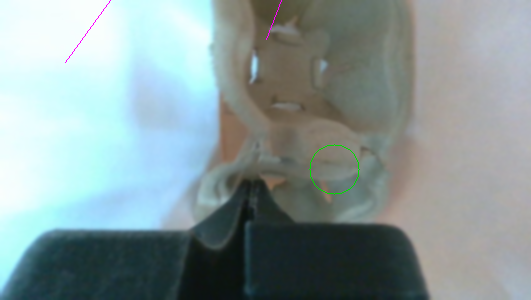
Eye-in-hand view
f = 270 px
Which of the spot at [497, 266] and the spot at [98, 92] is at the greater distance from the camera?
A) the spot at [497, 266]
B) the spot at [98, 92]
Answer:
A
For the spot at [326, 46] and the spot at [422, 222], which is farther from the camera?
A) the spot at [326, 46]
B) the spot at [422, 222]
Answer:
B
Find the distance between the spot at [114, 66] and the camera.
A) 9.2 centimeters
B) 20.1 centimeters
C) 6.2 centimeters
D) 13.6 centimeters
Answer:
B
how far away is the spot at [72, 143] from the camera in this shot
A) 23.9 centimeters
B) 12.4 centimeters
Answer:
A
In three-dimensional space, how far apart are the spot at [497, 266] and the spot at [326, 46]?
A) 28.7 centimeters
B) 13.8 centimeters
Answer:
A
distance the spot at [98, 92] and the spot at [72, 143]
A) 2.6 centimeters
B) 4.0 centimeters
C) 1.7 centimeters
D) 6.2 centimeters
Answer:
D
